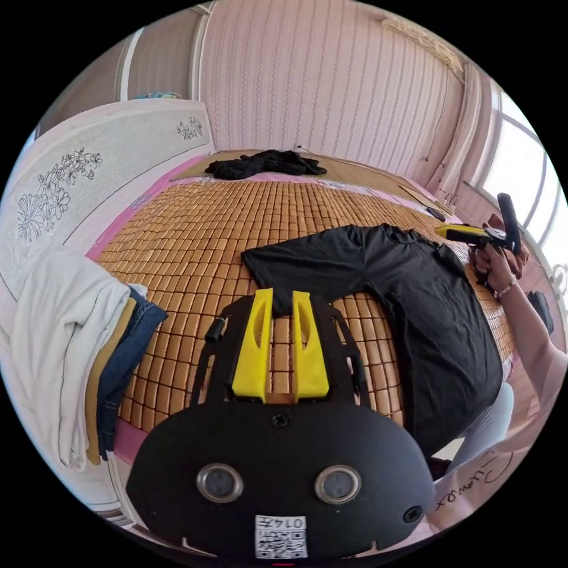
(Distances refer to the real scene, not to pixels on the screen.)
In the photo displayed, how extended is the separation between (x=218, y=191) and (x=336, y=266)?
0.641 m

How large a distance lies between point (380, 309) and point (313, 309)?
30.1 cm

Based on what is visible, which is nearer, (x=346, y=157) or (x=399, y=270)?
(x=399, y=270)

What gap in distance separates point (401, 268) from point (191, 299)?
55.6cm

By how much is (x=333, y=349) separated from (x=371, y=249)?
47.2cm

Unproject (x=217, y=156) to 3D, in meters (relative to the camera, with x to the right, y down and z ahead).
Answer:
(-0.650, -1.270, 1.198)

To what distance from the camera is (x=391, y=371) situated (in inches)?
10.05

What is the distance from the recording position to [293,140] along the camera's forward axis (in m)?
1.400

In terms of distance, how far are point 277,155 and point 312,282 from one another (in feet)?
3.378

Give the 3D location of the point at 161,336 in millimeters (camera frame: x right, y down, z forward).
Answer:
(-240, 90, 261)

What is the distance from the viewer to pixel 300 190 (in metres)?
0.707

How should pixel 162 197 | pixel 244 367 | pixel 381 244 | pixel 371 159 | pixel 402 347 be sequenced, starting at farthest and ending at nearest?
pixel 371 159
pixel 162 197
pixel 381 244
pixel 402 347
pixel 244 367

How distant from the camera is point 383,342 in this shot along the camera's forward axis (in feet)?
0.946

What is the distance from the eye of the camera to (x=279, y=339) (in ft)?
0.931

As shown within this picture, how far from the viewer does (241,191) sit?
66.1 centimetres

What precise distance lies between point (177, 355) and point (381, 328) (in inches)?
15.64

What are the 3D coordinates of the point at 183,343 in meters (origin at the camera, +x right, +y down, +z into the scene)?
(-0.187, 0.096, 0.260)

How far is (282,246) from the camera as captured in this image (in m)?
0.431

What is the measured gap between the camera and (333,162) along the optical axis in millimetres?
1263

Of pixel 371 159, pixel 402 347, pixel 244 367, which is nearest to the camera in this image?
pixel 244 367

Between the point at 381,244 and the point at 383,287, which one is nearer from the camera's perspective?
the point at 383,287

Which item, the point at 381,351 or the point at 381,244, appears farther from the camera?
the point at 381,244

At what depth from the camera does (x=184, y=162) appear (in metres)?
0.995
